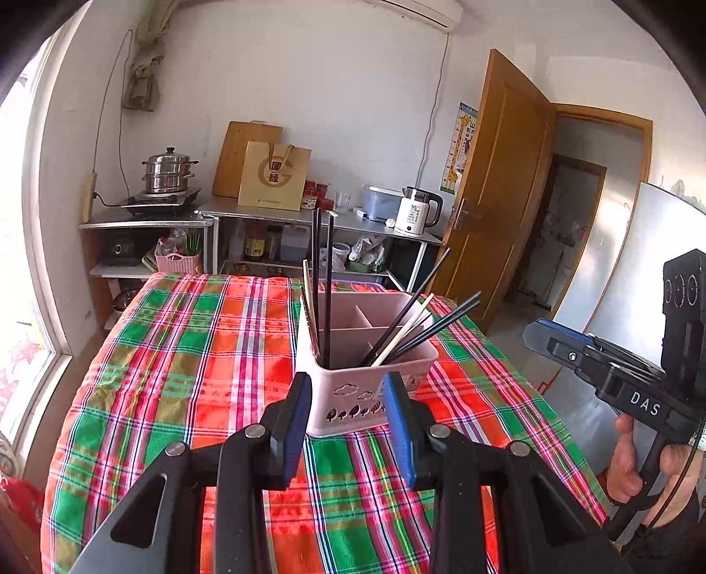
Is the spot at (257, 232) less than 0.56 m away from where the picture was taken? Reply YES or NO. NO
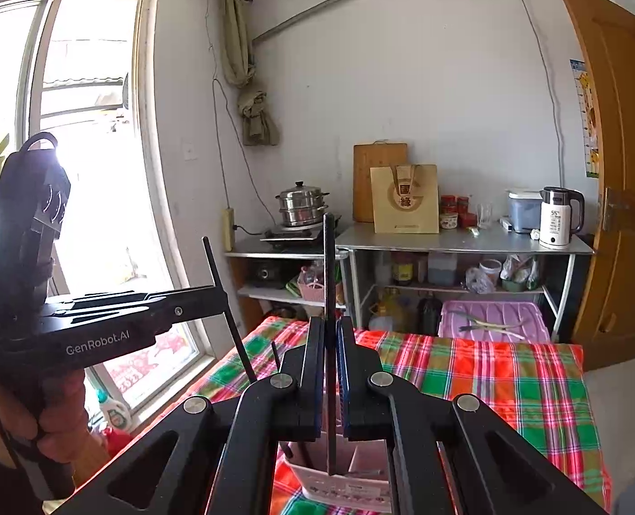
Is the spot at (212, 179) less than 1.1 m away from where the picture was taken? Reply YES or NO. NO
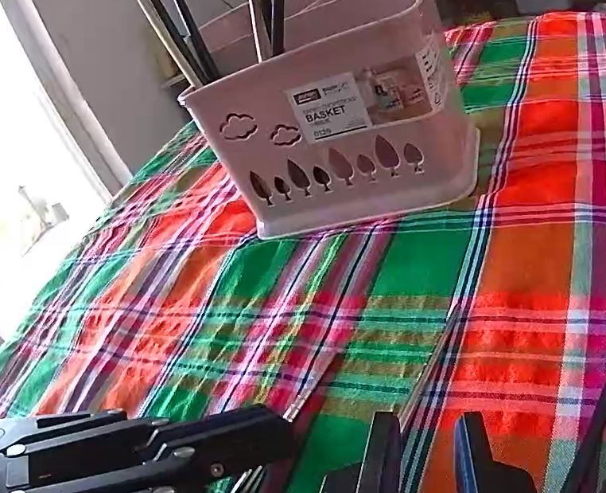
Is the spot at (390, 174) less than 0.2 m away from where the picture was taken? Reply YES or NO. NO
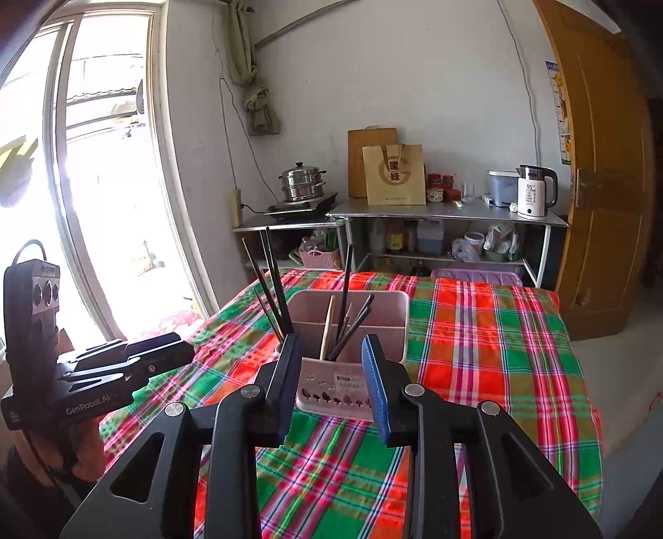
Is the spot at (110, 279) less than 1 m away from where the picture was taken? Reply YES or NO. NO
